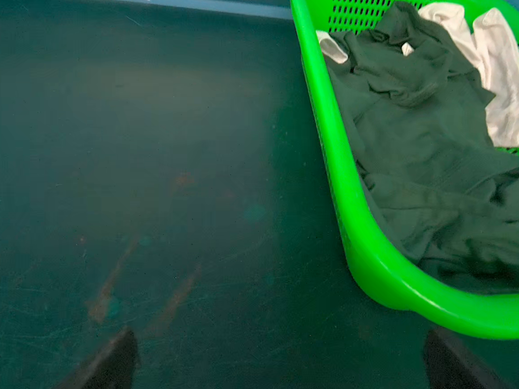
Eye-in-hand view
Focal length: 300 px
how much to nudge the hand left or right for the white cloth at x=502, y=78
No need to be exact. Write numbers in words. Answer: right: ten inches
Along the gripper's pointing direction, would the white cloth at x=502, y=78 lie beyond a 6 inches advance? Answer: yes
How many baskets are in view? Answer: Just one
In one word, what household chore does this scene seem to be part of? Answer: Laundry
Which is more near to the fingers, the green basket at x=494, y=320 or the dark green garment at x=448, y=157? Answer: the green basket
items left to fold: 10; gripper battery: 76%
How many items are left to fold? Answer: There are 10 items left to fold.
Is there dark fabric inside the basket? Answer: Yes, there is dark fabric lying inside the basket.
